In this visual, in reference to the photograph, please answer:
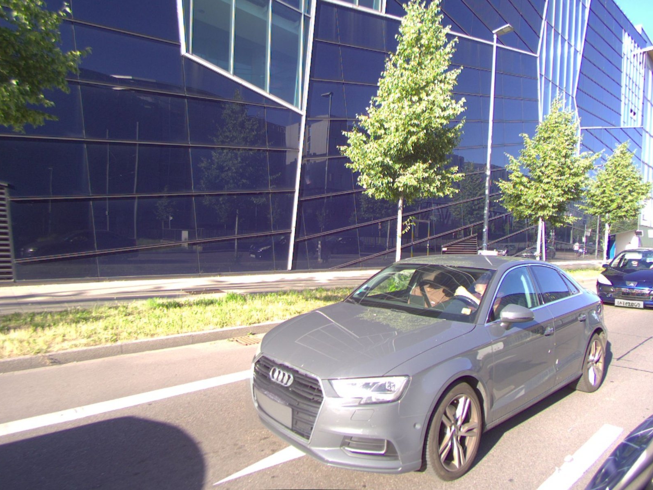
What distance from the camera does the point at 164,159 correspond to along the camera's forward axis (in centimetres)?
1097

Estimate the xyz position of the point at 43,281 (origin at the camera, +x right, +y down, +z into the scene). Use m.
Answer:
(-6.65, 0.84, 9.24)

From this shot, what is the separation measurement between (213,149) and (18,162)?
483cm

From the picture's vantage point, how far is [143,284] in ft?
32.4

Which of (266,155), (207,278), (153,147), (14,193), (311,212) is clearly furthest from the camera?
(311,212)

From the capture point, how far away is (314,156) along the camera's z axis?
1460 centimetres

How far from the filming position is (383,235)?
56.6 feet

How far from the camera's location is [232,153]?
1240cm

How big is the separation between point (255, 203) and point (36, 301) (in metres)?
6.90

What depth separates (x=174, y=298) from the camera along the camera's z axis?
7922 millimetres

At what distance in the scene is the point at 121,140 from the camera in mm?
10229

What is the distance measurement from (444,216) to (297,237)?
9310mm

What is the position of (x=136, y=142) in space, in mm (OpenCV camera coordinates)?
(-5053, -2616, 10520)

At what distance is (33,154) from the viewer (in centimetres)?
897

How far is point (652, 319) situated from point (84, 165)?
13.1m

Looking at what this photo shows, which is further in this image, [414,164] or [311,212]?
[311,212]

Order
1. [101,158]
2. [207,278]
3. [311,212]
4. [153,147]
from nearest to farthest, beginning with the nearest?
1. [101,158]
2. [153,147]
3. [207,278]
4. [311,212]

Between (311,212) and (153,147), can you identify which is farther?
(311,212)

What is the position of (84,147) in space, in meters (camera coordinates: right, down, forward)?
(-5.93, -2.30, 9.68)

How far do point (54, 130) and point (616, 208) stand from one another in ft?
91.9

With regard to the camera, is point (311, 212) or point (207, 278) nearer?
point (207, 278)

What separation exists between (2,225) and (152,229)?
3263 millimetres

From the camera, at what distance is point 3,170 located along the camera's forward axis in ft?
28.3
